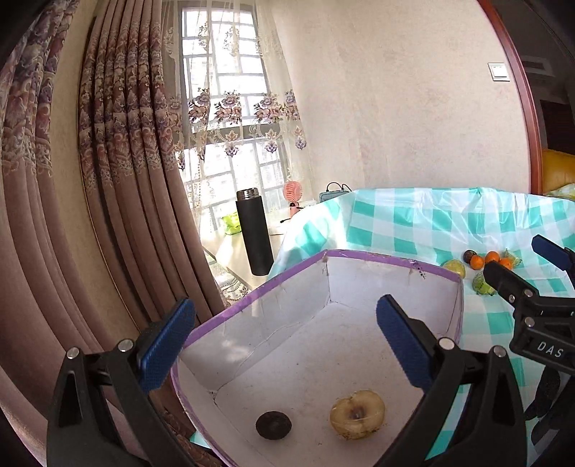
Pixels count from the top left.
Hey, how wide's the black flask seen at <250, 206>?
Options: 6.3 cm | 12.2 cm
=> 6.3 cm
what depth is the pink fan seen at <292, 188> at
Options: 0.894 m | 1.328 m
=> 0.894 m
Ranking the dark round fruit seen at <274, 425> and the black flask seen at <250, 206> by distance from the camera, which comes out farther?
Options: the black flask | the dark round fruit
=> the black flask
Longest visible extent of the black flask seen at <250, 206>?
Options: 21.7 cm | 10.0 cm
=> 21.7 cm
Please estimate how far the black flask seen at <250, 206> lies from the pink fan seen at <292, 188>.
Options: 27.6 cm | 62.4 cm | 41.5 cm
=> 41.5 cm
